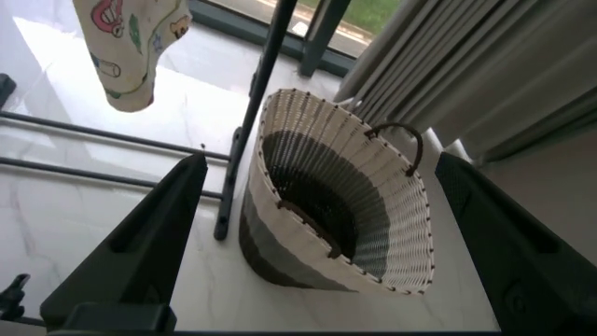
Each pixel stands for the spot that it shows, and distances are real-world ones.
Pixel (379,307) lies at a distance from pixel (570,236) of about 67.5 centimetres.
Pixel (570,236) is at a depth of 97.8 centimetres.
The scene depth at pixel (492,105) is 115.6 centimetres.
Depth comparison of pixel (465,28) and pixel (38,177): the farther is pixel (465,28).
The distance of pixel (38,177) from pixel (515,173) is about 161.5 centimetres.
